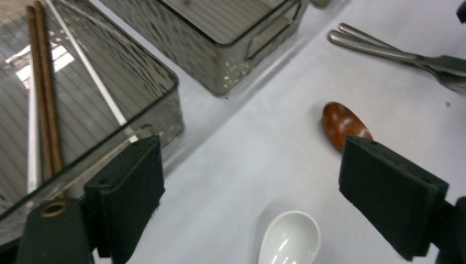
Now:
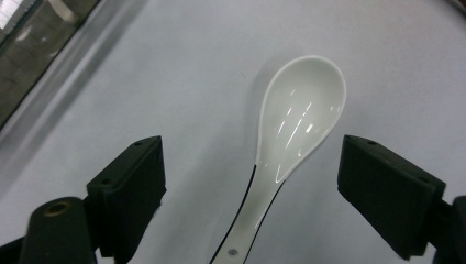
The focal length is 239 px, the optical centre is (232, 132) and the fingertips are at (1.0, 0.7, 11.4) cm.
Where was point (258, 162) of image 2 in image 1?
out of view
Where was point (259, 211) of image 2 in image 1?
out of view
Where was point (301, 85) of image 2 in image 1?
[290, 230]
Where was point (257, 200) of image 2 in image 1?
out of view
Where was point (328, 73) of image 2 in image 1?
[308, 225]
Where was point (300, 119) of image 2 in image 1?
[287, 255]
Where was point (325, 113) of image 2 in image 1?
[304, 255]
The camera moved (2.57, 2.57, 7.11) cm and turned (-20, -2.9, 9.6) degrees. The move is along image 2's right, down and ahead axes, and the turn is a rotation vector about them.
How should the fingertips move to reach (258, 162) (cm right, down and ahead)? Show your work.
In image 1: out of view, so can't triangulate
Depth ≈ 13.3 cm
Right of the camera = (x - centre x) · depth / focal length = (258 - 232) · 13.3 / 239 = 1.4 cm
Down from the camera = (y - centre y) · depth / focal length = (162 - 132) · 13.3 / 239 = 1.7 cm
From the fingertips = (right, down, depth) - fingertips = (1.4, 1.7, 13.3) - (1.0, 0.7, 11.4) = (0.4, 1.0, 1.9) cm
If I closed now, would that point be between the fingertips? no
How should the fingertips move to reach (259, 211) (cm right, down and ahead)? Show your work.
In image 1: out of view, so can't triangulate
Depth ≈ 13.2 cm
Right of the camera = (x - centre x) · depth / focal length = (259 - 232) · 13.2 / 239 = 1.5 cm
Down from the camera = (y - centre y) · depth / focal length = (211 - 132) · 13.2 / 239 = 4.4 cm
From the fingertips = (right, down, depth) - fingertips = (1.5, 4.4, 13.2) - (1.0, 0.7, 11.4) = (0.5, 3.7, 1.8) cm
If I closed now, would that point be between the fingertips? no
